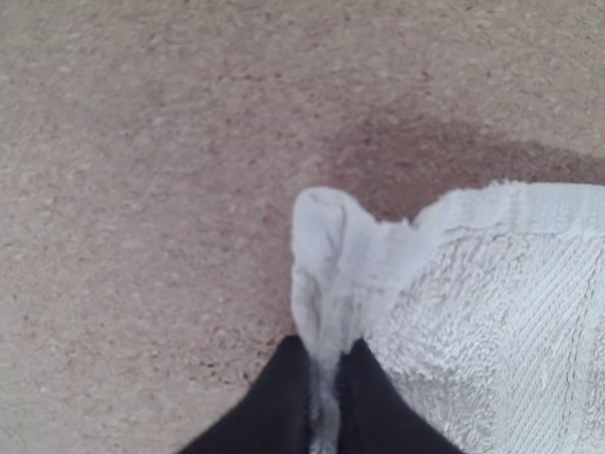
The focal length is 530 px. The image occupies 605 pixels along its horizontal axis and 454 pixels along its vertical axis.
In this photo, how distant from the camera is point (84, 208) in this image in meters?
0.095

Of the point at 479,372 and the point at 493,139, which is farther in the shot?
the point at 479,372

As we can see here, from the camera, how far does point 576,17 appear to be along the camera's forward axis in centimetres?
8.5

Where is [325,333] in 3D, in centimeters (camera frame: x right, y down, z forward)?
(0.0, 2.1, 11.4)

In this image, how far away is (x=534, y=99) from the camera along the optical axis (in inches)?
3.57

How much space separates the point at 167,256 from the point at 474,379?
80mm

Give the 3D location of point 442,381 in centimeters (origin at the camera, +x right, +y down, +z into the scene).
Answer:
(2.9, 3.6, 12.3)

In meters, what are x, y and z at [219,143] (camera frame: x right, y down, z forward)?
(-0.019, -0.017, 0.092)

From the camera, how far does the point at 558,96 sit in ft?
0.297

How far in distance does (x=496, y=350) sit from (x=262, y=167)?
0.073 m

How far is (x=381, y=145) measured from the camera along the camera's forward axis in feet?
0.305

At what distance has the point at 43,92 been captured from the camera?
86 millimetres

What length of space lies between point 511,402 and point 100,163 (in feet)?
0.387

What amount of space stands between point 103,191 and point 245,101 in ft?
0.109

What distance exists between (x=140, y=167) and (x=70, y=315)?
1.54 inches

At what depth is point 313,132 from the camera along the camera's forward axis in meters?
0.092

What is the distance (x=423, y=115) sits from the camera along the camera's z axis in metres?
0.091

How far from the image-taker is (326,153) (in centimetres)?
9.3

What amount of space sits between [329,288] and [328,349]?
0.044 feet

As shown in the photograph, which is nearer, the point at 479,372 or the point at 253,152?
the point at 253,152

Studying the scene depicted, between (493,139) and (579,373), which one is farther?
(579,373)
